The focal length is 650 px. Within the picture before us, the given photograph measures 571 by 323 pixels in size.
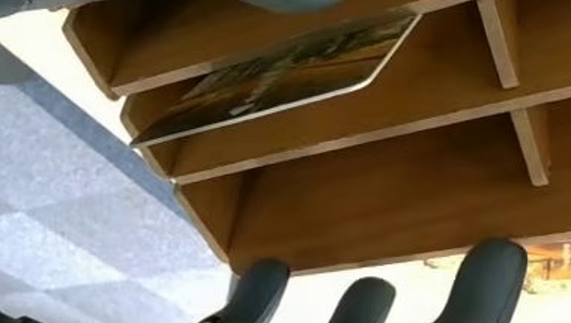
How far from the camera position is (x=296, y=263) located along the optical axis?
187mm

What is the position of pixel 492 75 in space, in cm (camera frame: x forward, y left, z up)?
(14.5, -4.7, 1.9)

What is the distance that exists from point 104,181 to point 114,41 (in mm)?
1869

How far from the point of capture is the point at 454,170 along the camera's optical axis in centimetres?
17.2

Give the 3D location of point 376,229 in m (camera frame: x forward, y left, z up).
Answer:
(0.177, -0.025, -0.019)

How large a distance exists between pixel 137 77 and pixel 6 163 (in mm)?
1955

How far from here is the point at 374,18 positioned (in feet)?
0.441

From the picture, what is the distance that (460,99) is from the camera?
147 millimetres

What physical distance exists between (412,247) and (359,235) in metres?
0.018

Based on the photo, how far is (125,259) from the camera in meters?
2.384

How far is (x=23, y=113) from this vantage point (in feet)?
5.793

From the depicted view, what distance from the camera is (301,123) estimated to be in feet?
0.561

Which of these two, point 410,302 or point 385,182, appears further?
point 410,302

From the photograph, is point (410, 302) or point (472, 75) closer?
point (472, 75)

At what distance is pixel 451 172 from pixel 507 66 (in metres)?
0.042

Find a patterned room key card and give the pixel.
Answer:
(283,74)

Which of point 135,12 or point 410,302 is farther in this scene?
point 410,302

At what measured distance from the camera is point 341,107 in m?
0.166
